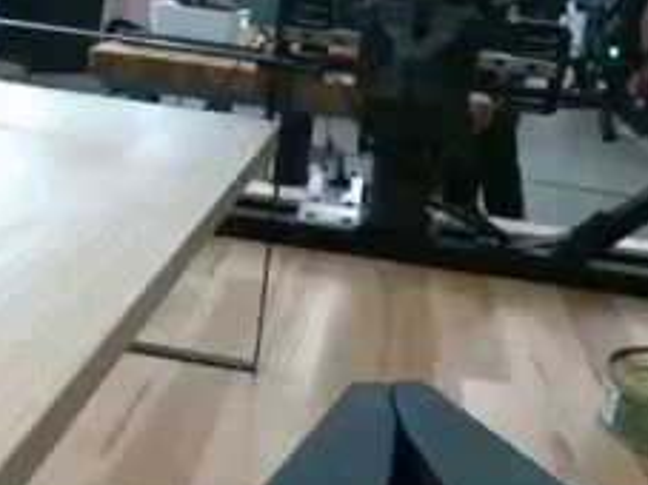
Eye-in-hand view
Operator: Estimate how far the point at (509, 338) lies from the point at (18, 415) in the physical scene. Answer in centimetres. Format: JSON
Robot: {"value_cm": 49}
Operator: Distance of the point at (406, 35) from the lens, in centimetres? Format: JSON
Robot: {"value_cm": 54}
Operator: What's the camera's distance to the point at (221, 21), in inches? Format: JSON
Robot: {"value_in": 84}
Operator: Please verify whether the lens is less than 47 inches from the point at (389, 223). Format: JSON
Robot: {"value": true}
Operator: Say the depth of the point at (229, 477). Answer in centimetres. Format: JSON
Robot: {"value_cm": 43}
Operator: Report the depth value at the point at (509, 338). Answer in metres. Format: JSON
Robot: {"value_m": 0.64}
